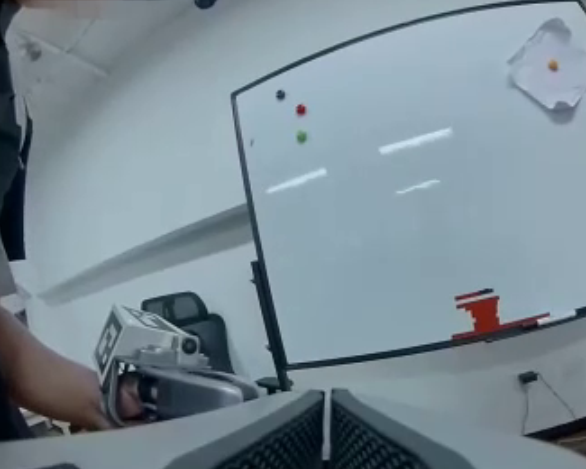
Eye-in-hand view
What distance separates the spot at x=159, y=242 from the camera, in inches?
64.2 in.
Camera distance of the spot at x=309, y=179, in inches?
30.1 in.
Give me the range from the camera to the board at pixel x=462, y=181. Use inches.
23.3 in.
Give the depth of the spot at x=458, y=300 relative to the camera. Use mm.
570 mm.
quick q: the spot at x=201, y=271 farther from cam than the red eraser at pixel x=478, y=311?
Yes.
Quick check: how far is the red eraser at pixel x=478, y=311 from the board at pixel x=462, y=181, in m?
0.325 m.
